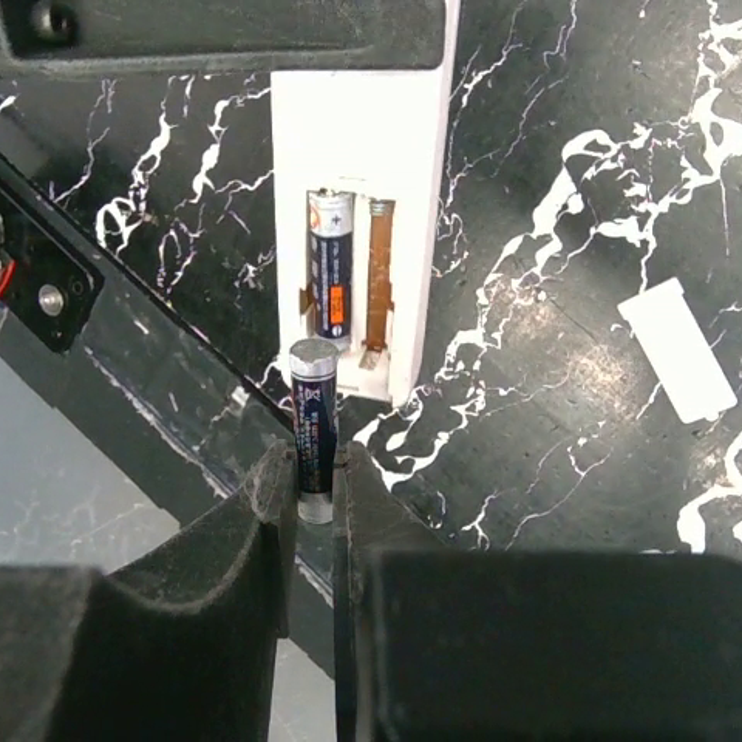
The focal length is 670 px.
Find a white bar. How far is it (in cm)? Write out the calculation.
Location: (656, 313)
Endpoints: (646, 290), (710, 419)
Apparent size = √((710 − 646)² + (419 − 290)²) = 144 px
Real size ≈ 6.4 cm
Distance = focal length × real size / apparent size = 670 × 6.4 / 144 = 29.8 cm
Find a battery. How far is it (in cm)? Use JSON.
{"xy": [314, 354], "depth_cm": 13.5}
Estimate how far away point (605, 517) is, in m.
0.329
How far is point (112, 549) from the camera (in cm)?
48.5
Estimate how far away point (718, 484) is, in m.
0.303
